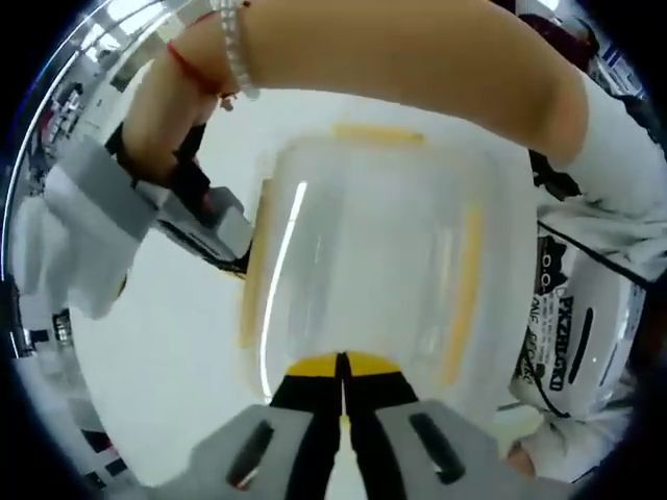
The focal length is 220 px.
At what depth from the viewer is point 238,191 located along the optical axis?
0.752 ft

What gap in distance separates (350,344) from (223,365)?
158 millimetres

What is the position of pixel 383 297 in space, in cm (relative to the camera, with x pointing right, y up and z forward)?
(4.1, -4.6, 20.2)

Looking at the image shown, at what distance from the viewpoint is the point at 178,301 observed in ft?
0.741

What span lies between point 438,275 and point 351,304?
8.9cm

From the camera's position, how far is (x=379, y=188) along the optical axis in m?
0.212

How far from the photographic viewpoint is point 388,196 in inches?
8.29

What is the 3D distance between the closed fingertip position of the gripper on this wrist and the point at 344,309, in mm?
81

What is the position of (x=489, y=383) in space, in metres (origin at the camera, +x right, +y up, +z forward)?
(0.176, -0.158, 0.176)

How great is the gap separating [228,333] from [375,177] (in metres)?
0.235

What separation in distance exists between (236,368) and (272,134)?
282 millimetres

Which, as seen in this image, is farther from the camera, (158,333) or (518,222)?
(158,333)

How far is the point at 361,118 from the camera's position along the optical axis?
223mm

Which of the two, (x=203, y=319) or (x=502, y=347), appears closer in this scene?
(x=502, y=347)

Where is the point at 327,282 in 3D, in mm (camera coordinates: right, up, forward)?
(-11, -32, 209)

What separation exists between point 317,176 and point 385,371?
0.637 ft

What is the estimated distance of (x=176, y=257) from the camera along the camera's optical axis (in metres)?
0.232

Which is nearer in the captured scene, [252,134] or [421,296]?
[421,296]

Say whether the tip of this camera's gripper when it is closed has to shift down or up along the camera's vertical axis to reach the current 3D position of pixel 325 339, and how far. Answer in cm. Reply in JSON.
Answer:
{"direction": "down", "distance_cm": 3.8}

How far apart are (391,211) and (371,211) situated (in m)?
0.019

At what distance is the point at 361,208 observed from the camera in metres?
0.212

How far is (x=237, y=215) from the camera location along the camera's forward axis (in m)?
0.110

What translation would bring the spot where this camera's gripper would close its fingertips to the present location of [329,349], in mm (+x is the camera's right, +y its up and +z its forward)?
(-7, -49, 77)

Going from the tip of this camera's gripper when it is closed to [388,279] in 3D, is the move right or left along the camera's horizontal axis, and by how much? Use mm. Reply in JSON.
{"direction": "right", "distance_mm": 49}

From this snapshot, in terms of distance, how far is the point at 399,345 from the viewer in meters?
0.195
